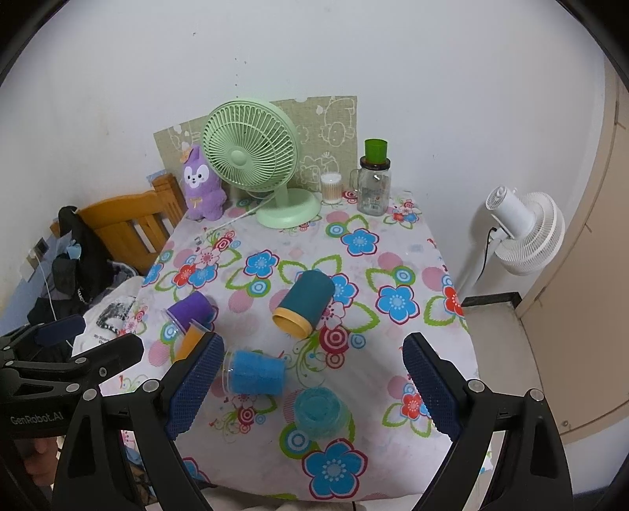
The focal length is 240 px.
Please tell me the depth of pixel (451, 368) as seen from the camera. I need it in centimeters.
The camera is 7.9 cm from pixel (451, 368).
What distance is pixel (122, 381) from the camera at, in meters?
Roughly 0.333 m.
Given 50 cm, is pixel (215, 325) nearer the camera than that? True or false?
true
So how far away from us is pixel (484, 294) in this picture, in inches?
43.7 in.
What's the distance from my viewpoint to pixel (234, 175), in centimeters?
46.1 cm.
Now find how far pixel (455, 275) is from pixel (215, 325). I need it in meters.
Just about 0.996 m.
